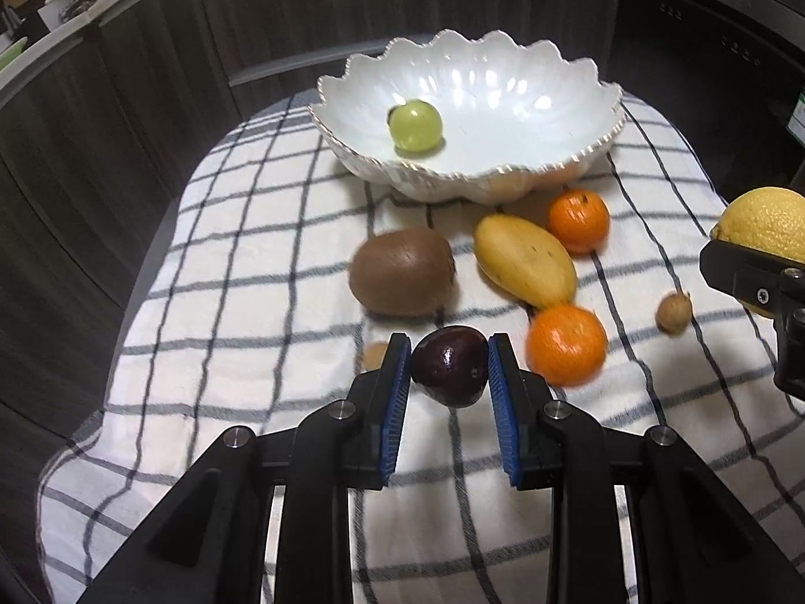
width of the brown kiwi located at (x=402, y=271):
6.1 cm
estimated 3D distance, the checked cloth located at (x=249, y=329) to the green round fruit located at (x=416, y=126):
21.2 cm
distance the small dark fruit located at (x=451, y=357) to the brown kiwi located at (x=402, y=271):
8.9 cm
farther from lens, the checked cloth or the white scalloped bowl:
The white scalloped bowl
nearer item, the brown kiwi located at (x=402, y=271) vs the small dark fruit located at (x=451, y=357):
The small dark fruit
